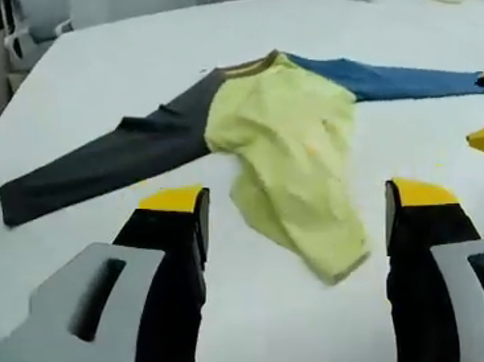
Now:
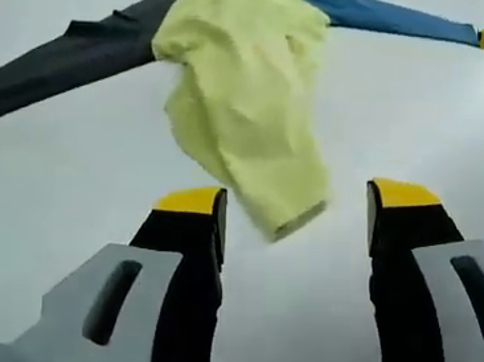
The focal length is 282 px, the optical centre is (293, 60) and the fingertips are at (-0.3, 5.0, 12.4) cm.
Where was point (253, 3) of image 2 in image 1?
[287, 91]
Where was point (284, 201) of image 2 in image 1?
[337, 256]
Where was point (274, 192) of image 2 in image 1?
[328, 250]
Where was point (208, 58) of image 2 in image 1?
[261, 152]
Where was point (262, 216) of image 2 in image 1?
[321, 270]
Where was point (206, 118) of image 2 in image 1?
[269, 201]
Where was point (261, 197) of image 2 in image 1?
[319, 256]
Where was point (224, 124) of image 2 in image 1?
[283, 204]
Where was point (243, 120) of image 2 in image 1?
[299, 200]
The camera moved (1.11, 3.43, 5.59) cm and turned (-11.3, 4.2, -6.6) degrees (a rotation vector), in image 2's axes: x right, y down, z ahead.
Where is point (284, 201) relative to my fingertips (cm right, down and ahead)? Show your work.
Match in image 1: (337, 256)
Lens distortion: too large to triangulate
Estimated depth ≈ 16.6 cm
Right of the camera ≈ -0.6 cm
Down from the camera ≈ 9.1 cm
Offset = (right, down, depth) - fingertips = (-0.6, 9.1, 16.6) - (-0.3, 5.0, 12.4) = (-0.3, 4.1, 4.2) cm
If I closed now, would that point be between the fingertips? no
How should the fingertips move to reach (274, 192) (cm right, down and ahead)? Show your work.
Match in image 1: (328, 250)
Lens distortion: too large to triangulate
Estimated depth ≈ 17.1 cm
Right of the camera ≈ -1.3 cm
Down from the camera ≈ 8.7 cm
Offset = (right, down, depth) - fingertips = (-1.3, 8.7, 17.1) - (-0.3, 5.0, 12.4) = (-1.0, 3.7, 4.7) cm
If I closed now, would that point be between the fingertips? no
